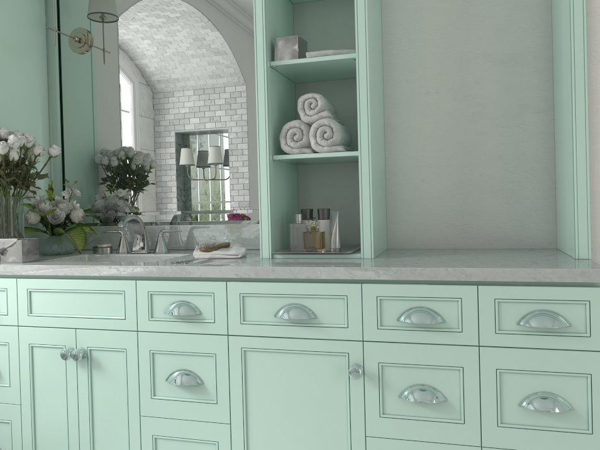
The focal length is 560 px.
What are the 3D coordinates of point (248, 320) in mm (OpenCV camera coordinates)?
(-200, 373, 2184)

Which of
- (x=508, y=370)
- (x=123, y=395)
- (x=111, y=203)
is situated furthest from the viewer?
(x=111, y=203)

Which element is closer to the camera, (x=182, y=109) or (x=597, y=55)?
(x=597, y=55)

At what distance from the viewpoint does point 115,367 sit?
7.75ft

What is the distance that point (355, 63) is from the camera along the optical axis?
96.3 inches

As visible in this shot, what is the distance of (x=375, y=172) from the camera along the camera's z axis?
2.41 m

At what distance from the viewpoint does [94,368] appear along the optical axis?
239cm

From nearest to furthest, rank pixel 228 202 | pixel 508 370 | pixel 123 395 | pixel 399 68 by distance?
pixel 508 370
pixel 123 395
pixel 399 68
pixel 228 202

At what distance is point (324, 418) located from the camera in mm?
2116

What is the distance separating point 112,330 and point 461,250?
1.58 m

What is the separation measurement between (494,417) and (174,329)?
49.0 inches

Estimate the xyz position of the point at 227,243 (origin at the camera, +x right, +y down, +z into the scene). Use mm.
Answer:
(-348, 89, 2697)

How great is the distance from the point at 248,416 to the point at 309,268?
64 centimetres

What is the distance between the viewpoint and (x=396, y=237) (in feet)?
8.93

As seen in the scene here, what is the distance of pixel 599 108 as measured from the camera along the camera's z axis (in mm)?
2069

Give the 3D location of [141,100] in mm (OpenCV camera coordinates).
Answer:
(-876, -692, 3069)

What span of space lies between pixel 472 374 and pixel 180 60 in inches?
84.8

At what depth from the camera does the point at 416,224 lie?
2690 mm

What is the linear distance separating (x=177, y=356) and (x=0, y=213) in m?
1.17

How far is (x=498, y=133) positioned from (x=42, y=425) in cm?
243

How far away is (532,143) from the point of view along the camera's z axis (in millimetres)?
2527

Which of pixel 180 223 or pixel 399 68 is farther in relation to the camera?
pixel 180 223

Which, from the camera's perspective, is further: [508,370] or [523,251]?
[523,251]
